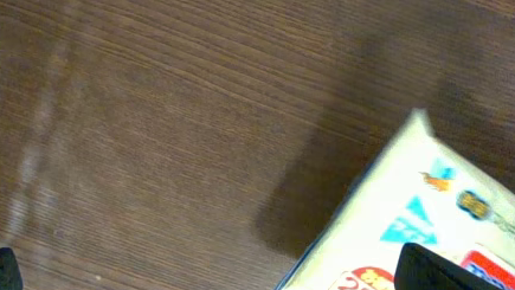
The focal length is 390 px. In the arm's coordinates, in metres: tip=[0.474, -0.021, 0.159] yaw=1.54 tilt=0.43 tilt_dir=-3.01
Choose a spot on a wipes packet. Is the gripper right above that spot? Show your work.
Wipes packet: pixel (424, 200)
Where the gripper would land: (226, 173)
Offset right in the picture ≈ 0.115 m
Offset up in the picture ≈ -0.008 m
Picture right, in the arm's axes = (cos(yaw), sin(yaw)) = (cos(1.54), sin(1.54)) = (0.031, 1.000)
Picture up, in the arm's axes = (-sin(yaw), cos(yaw)) = (-1.000, 0.031)
Move = offset right × picture right + offset up × picture up = 0.115 × (0.031, 1.000) + (-0.008) × (-1.000, 0.031) = (0.012, 0.115) m
Goal = tip + move = (0.474, -0.021) + (0.012, 0.115) = (0.486, 0.094) m
Length of the move = √(0.012² + 0.115²) = 0.116 m
Lined up (within 0.02 m)? 0.116 ≥ 0.02, so no
